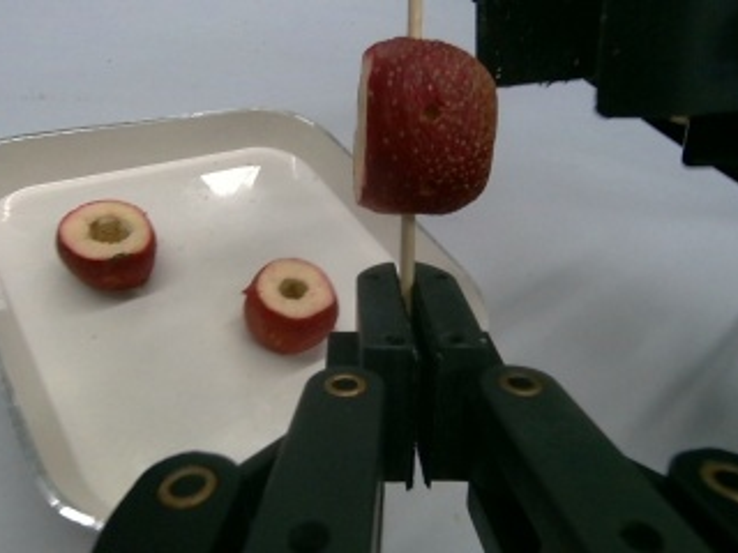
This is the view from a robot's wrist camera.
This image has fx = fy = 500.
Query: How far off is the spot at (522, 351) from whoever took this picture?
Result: about 20.6 centimetres
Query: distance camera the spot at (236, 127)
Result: about 22.5 centimetres
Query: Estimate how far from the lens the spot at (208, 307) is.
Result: about 16.8 centimetres
